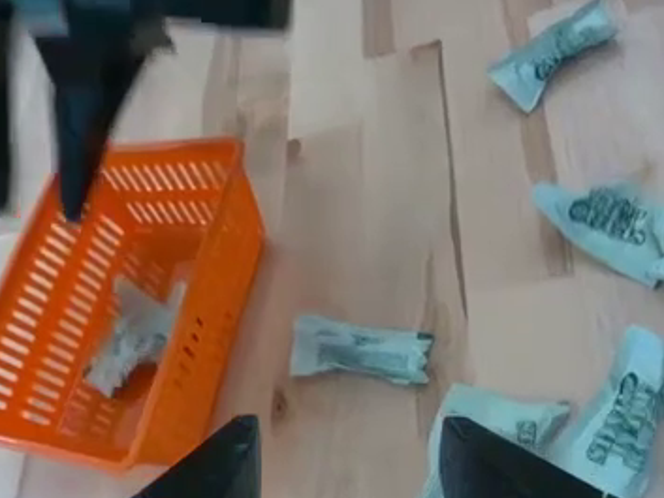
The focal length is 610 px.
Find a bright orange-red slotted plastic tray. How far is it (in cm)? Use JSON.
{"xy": [168, 230], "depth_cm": 33.4}
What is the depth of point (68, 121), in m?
0.212
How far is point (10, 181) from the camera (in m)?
0.245
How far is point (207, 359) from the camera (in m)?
0.266
